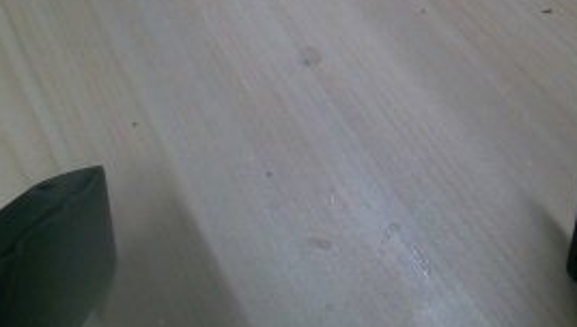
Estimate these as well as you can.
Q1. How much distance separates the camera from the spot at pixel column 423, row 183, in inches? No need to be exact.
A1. It's about 4 in away.

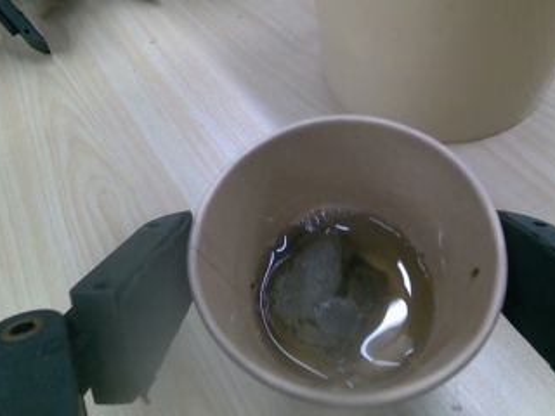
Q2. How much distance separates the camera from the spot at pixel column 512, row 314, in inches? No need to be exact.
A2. It's about 3 in away.

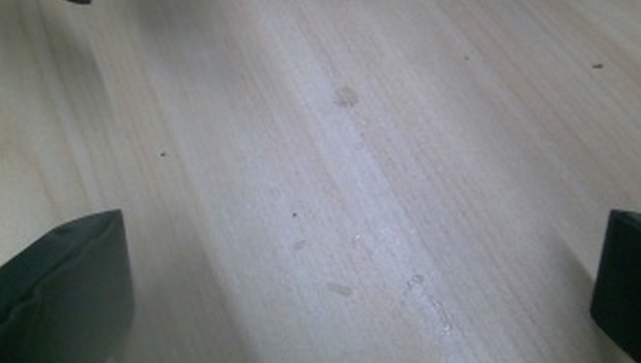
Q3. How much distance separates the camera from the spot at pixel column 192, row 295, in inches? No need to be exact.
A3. It's about 4 in away.

